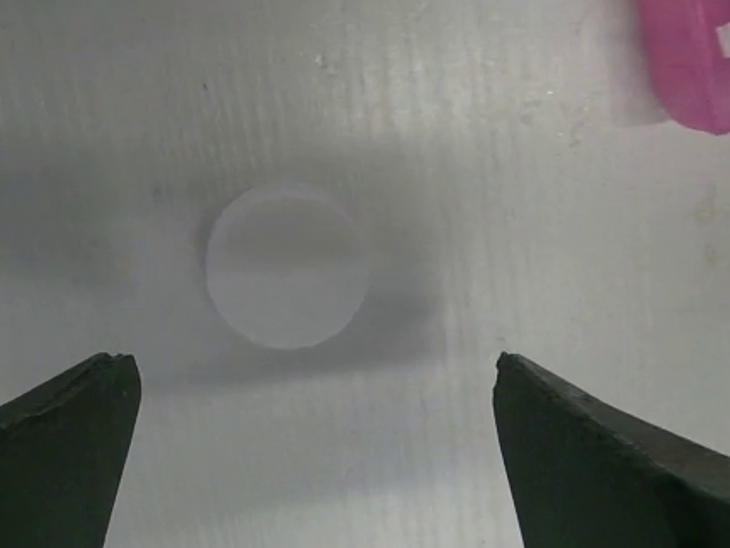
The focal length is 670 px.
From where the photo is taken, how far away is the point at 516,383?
13.4 centimetres

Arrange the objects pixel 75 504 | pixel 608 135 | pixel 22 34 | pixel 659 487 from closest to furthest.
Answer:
pixel 659 487, pixel 75 504, pixel 22 34, pixel 608 135

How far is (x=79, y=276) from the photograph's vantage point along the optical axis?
15.7cm

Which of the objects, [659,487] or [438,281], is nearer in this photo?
[659,487]

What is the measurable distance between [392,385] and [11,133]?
0.368ft

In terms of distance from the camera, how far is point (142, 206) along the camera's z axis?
0.155 metres

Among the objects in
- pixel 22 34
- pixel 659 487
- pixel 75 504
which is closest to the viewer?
pixel 659 487

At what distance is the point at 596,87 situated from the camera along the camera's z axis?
165 millimetres

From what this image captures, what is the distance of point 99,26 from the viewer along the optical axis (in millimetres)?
143

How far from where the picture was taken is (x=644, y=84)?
0.167 meters

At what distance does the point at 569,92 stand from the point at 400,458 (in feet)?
0.343

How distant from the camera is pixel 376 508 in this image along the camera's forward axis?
0.189 m

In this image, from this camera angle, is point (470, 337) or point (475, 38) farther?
point (470, 337)

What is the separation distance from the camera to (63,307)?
0.159 m

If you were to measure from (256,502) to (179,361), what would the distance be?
0.047m

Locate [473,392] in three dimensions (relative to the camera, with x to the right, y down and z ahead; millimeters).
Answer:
(29, 32, 183)

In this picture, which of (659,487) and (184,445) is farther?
(184,445)

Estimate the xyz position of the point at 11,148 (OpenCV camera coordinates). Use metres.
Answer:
(-0.081, -0.029, 0.147)

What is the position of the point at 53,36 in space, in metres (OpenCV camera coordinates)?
(-0.069, -0.052, 0.142)

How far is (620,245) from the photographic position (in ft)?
0.584

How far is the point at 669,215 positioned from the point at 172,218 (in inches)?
4.95

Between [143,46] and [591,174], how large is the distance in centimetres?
11.1

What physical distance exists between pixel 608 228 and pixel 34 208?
0.466ft
